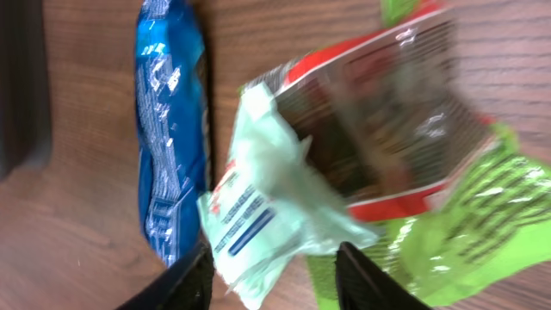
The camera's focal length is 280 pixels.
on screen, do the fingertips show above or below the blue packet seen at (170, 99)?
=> Below.
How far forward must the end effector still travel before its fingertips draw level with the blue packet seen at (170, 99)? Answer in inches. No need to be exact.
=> Approx. 4 inches.
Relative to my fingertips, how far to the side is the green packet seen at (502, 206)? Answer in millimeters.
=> Right by 109 millimeters.
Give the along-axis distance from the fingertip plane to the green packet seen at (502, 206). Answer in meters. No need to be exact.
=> Approx. 0.04 meters.
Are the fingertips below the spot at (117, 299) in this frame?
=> No.
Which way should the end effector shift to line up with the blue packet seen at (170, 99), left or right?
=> Left.
